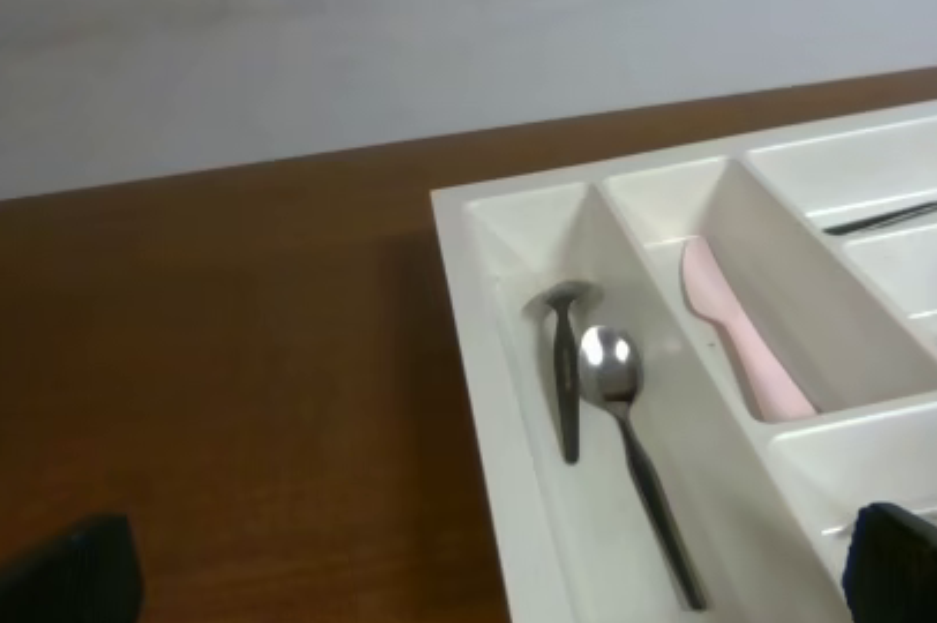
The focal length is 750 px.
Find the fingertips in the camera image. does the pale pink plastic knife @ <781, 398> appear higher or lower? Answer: higher
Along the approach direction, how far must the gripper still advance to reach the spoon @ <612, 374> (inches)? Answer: 8.3 inches
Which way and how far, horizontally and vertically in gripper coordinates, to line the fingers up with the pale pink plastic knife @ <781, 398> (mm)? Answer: right 124 millimeters, down 117 millimeters
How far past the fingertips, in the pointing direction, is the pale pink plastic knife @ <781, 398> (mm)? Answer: 202 millimeters
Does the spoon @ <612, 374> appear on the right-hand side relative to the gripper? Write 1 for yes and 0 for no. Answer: 1
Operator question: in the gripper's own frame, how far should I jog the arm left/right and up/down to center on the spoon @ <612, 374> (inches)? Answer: right 2.0 inches, down 4.4 inches
